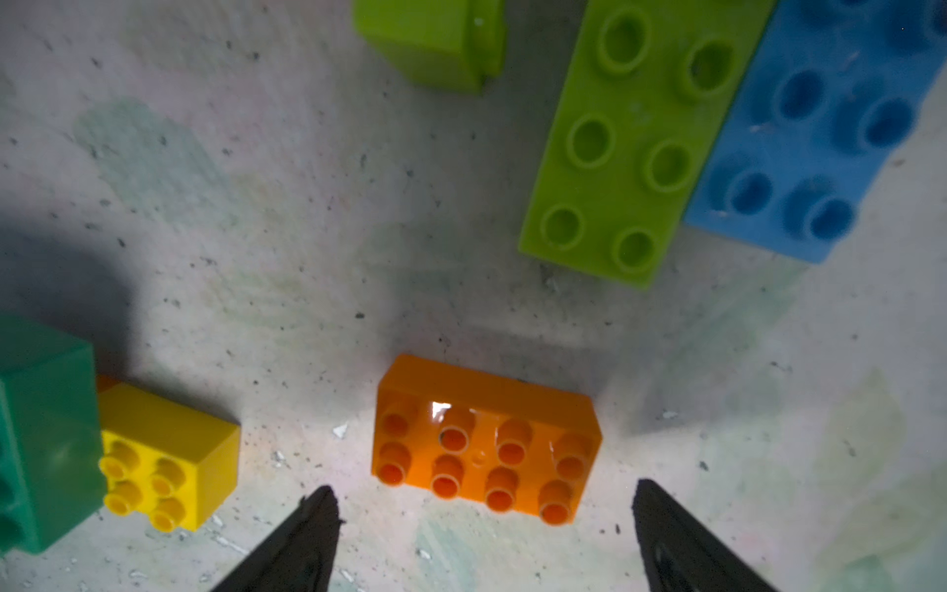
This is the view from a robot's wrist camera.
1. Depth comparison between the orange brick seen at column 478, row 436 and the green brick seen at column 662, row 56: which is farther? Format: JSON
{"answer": "orange brick"}
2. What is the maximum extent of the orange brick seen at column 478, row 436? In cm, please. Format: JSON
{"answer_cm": 6.1}
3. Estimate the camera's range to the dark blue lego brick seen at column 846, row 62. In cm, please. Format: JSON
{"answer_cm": 5.9}
